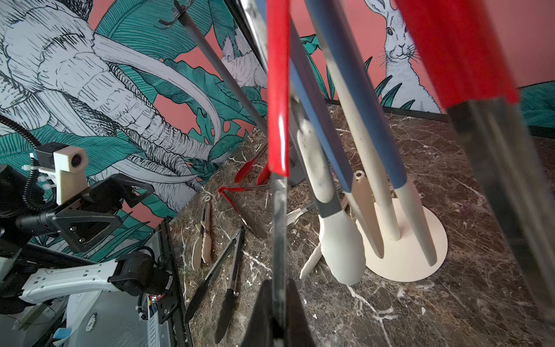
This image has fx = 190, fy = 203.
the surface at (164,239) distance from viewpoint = 29.5 inches.
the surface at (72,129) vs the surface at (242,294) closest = The surface at (242,294).
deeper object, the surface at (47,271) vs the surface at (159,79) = The surface at (159,79).
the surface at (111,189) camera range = 14.6 inches.
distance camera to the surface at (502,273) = 10.1 inches.
